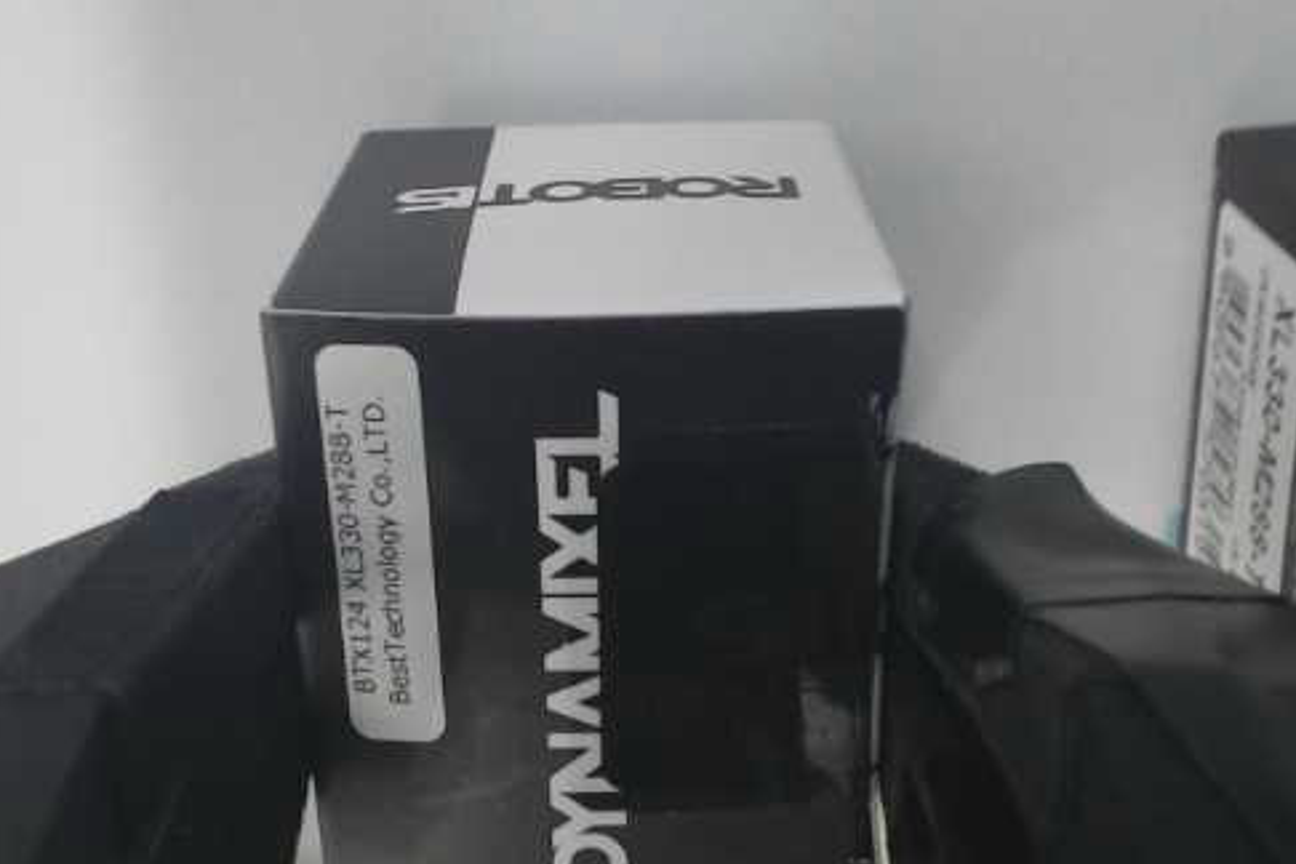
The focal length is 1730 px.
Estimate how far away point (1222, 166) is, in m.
0.180
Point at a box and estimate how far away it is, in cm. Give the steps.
Location: (582, 364)
Opposite edges: (289, 530), (878, 530)
Size in the image = 878 − 289 = 589 px
Physical size ≈ 4.3 cm
Depth = focal length × physical size ÷ size in the image = 1730 × 4.3 ÷ 589 = 12.6 cm
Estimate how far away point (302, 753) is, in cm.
14.4
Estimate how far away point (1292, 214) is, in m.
0.164
